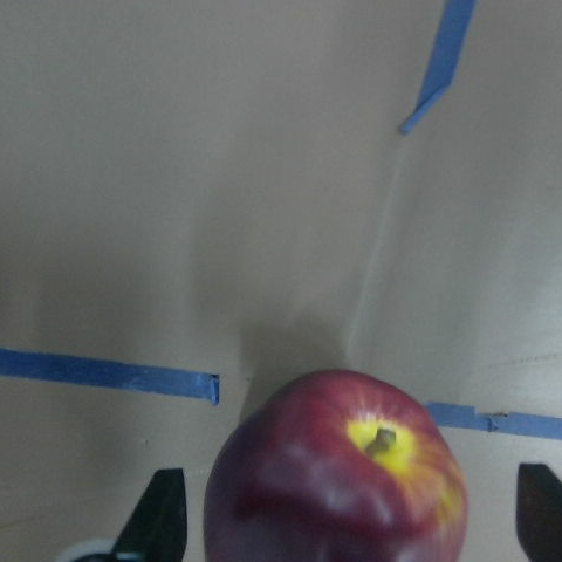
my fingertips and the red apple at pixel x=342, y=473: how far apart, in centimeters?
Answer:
0.6 cm
